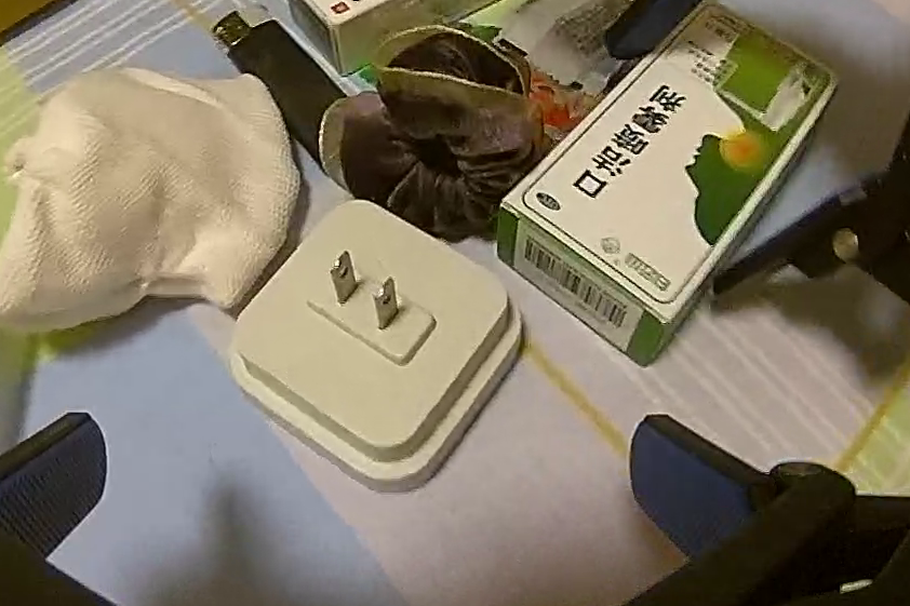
Input: Is the white plug adapter near <376, 371> wider than a width of 3.1 centimeters?
A) No B) Yes
Output: B
Input: Against the white cloth near <154, 186>, is the white plug adapter near <376, 371> positioned right or left in this shot?
A) left B) right
Output: B
Input: To bring the white cloth near <154, 186> to the white-and-green box near <621, 225>, is the motion to the right or to the left in the image?
A) left B) right
Output: B
Input: Does the white plug adapter near <376, 371> need to move down or up in the image so that it reaches the white cloth near <154, 186>?
A) down B) up
Output: B
Input: is the white plug adapter near <376, 371> down or up from the white-and-green box near <621, 225> in the photo? select one
A) up B) down
Output: B
